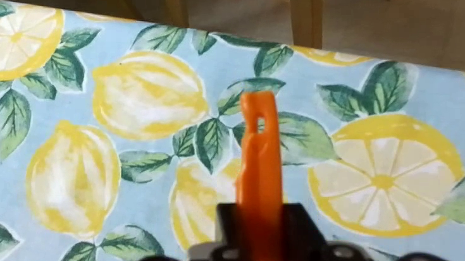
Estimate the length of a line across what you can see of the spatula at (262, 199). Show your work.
Real span ≈ 1.6 cm
Endpoints: (236, 201), (282, 199)
Span in the image = √((282 - 236)² + (201 - 199)²) = 46 px
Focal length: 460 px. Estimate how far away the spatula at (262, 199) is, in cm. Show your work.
Distance from the camera = focal length × real span / span in the image = 460 × 1.6 / 46 = 16.0 cm
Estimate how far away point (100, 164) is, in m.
0.306
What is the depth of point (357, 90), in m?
0.282
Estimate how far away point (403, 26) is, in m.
1.145
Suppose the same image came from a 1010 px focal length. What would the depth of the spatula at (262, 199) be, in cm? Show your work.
Distance from the camera = focal length × real span / span in the image = 1010 × 1.6 / 46 = 35.1 cm
